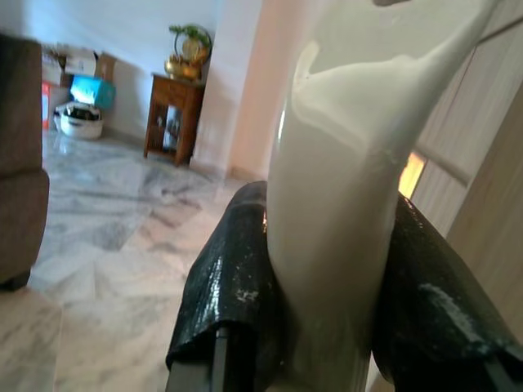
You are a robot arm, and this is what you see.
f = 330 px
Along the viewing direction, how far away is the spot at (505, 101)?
77.1 cm.
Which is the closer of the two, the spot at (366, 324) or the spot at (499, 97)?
The spot at (366, 324).
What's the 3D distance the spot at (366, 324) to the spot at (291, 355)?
1.5 cm.
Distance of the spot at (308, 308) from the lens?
5.9 cm.
